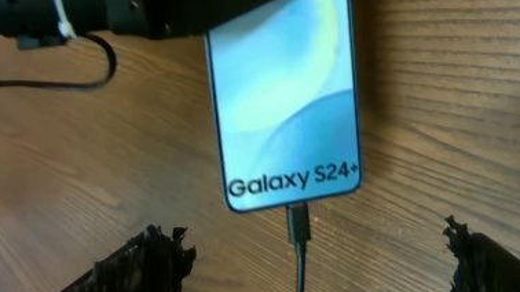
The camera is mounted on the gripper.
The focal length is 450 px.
gripper advance to level with the phone seen at <279, 50>: 14 cm
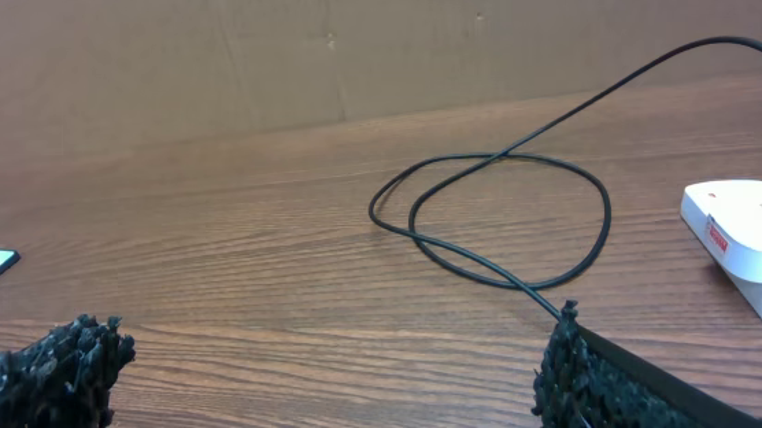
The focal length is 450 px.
gripper advance to level with the power strip seen at <718, 221>: 17 cm
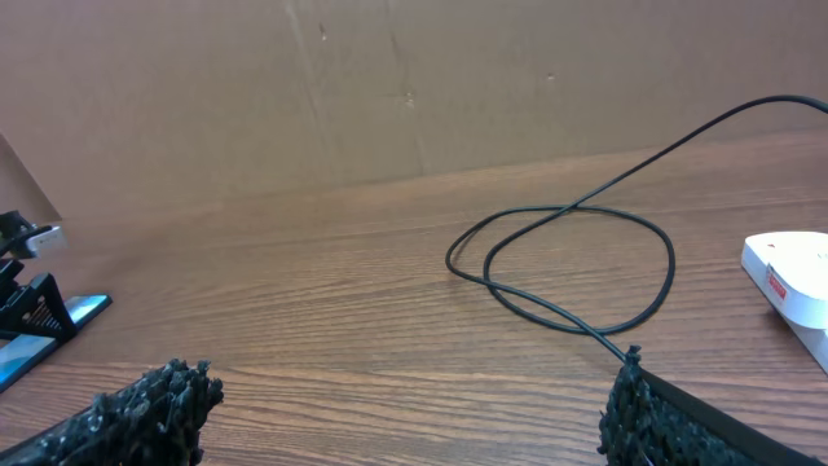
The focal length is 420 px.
gripper advance to level with the power strip seen at <783, 254>: 20 cm
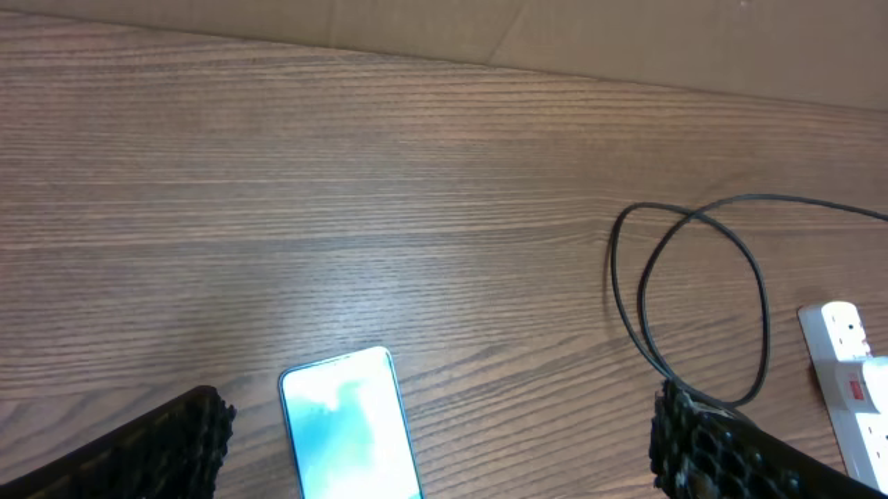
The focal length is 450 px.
gripper advance to level with the phone seen at <340, 394>: 16 cm
